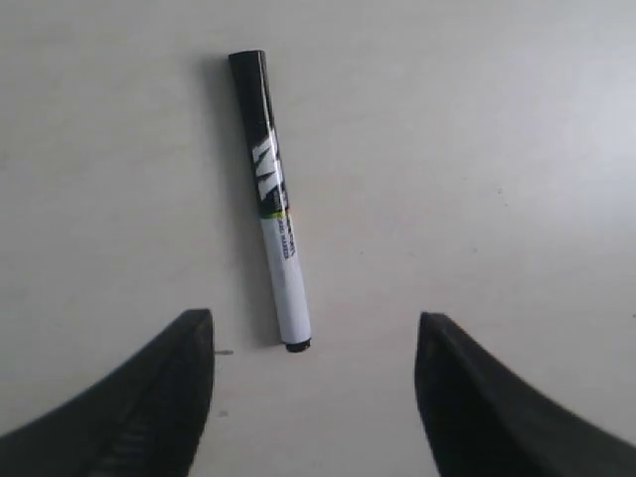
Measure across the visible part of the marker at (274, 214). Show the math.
Real size ~ 14.5 cm
Endpoints: (245, 51), (300, 351)
Size in the image = sqrt((300 - 245)**2 + (351 - 51)**2) = 305 px
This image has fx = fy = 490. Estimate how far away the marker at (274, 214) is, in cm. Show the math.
Depth = focal length * real size / size in the image = 490 * 14.5 / 305 = 23.3 cm
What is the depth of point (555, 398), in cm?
32.0
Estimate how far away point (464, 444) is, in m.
0.09
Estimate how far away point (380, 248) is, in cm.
26.1
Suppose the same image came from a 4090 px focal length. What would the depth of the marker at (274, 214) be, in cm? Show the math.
Depth = focal length * real size / size in the image = 4090 * 14.5 / 305 = 194.4 cm
